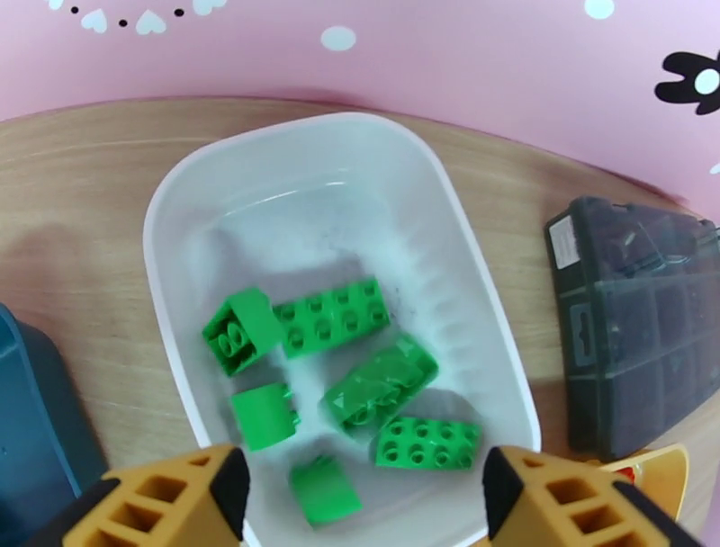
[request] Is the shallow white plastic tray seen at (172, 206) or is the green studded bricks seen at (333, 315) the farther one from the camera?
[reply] the green studded bricks
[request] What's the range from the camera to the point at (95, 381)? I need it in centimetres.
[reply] about 19 cm
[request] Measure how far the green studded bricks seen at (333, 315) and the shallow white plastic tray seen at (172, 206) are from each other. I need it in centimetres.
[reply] about 11 cm
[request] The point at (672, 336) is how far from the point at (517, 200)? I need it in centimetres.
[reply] about 19 cm
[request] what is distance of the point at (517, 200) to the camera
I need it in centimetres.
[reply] about 29 cm
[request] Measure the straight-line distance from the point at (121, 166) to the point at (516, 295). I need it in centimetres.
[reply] about 31 cm
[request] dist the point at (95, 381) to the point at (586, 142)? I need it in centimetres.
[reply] about 44 cm
